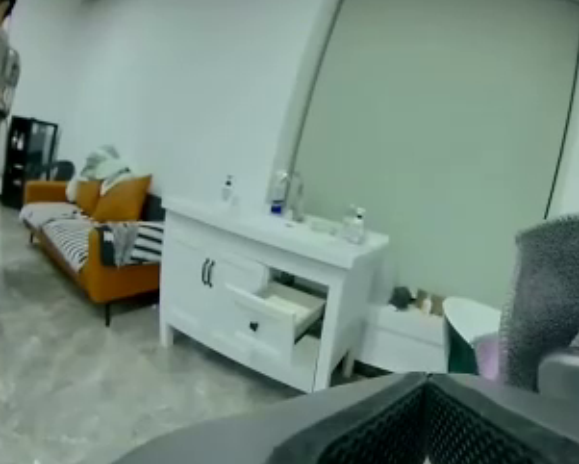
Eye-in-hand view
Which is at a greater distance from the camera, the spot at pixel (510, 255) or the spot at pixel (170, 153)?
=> The spot at pixel (170, 153).
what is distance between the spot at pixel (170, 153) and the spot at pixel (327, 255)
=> ~6 ft.
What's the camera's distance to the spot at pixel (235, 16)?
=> ~6 ft.
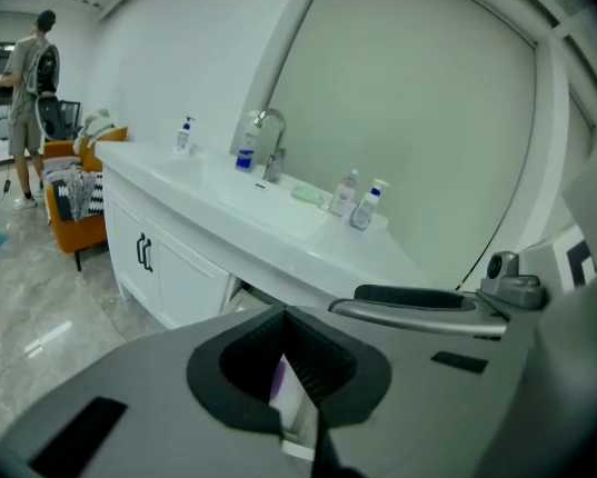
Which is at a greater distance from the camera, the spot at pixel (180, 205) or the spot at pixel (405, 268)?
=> The spot at pixel (405, 268).
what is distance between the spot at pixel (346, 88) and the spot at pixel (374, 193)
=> ~2 ft.
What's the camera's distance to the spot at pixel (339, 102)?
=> ~2 ft.
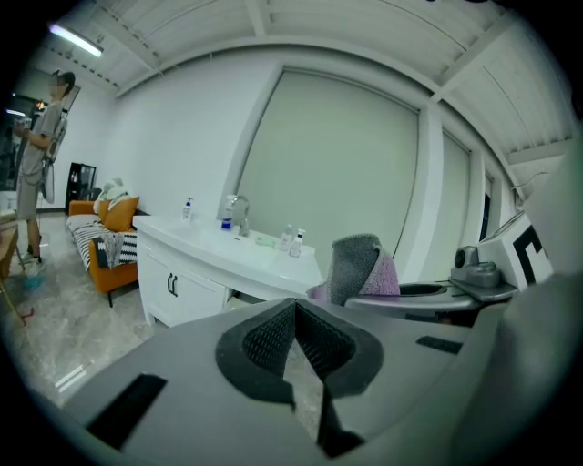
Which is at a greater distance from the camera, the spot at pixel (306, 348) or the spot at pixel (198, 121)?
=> The spot at pixel (198, 121).
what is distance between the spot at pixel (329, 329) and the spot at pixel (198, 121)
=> ~5 ft.
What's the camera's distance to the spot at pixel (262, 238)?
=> ~3 ft.
